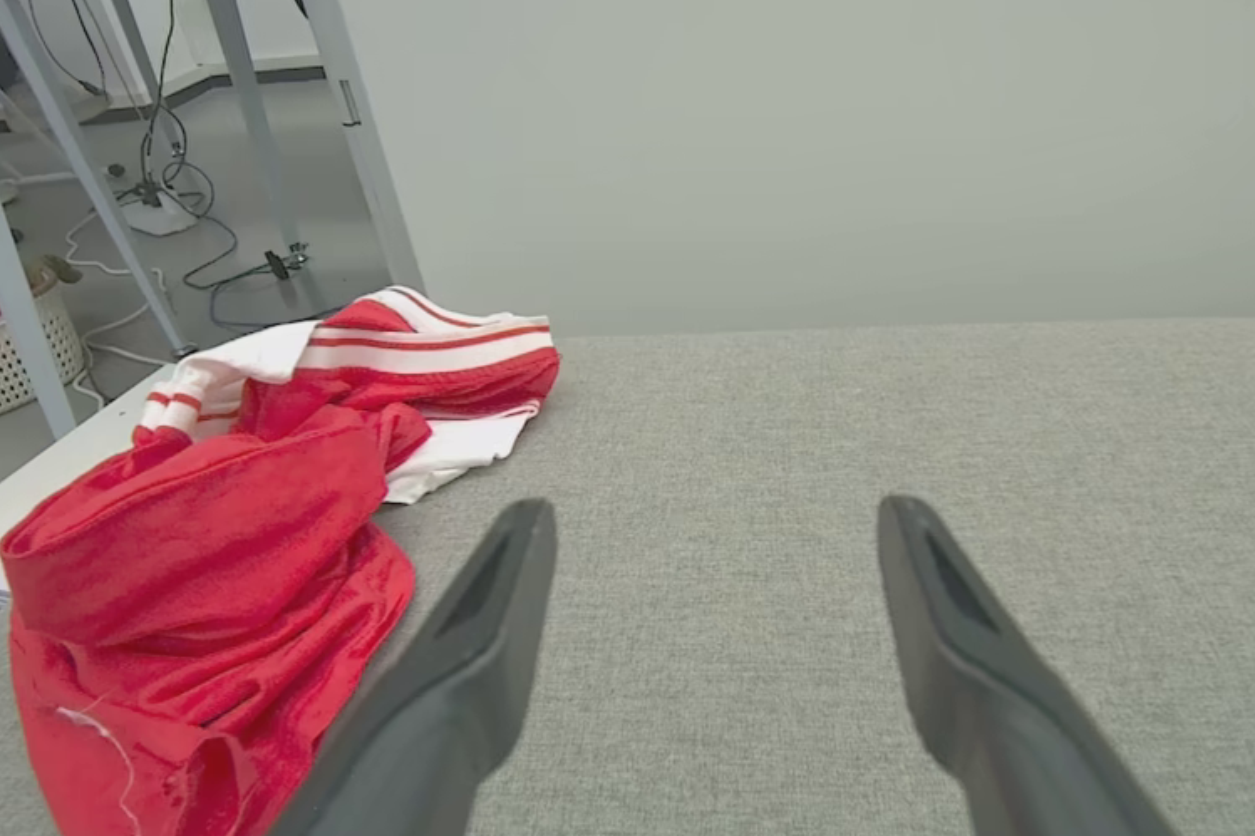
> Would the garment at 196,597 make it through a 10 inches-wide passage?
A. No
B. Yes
B
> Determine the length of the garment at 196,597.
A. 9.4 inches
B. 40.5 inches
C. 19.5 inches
A
